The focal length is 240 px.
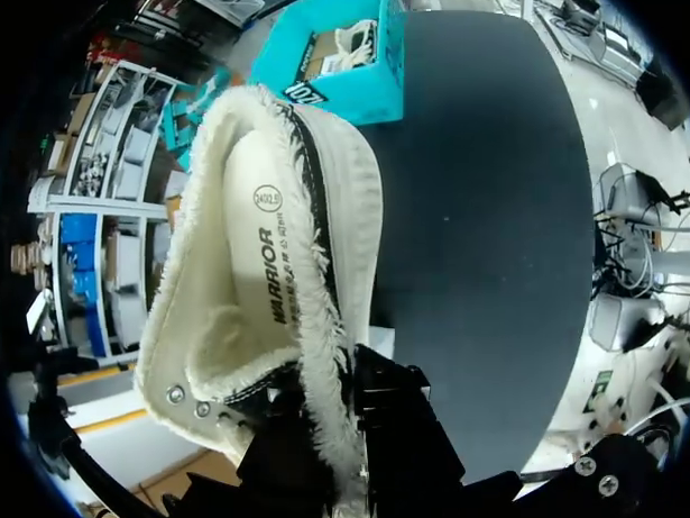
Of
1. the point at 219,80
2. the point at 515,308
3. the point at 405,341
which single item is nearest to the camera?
the point at 515,308

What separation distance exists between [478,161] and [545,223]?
15.4 centimetres

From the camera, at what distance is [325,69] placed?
0.46 metres

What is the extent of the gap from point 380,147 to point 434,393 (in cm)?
46.3

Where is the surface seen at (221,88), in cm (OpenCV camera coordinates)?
(-75.6, -104.5, 102.3)

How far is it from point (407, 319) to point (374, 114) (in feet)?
1.22

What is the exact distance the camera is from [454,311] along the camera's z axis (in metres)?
0.35

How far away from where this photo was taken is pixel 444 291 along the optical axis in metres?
0.36

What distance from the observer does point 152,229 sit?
1588mm

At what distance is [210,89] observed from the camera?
3.146ft

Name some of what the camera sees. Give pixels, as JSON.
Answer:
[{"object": "pale insole", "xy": [245, 267]}]

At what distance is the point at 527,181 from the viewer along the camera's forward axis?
290mm

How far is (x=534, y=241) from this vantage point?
29.0 cm

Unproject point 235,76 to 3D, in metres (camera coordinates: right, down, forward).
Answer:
(-0.717, -1.185, 1.079)

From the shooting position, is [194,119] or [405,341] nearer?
[405,341]

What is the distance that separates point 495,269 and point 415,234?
0.15 metres

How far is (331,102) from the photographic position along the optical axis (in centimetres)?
34.2

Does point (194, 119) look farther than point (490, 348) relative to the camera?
Yes
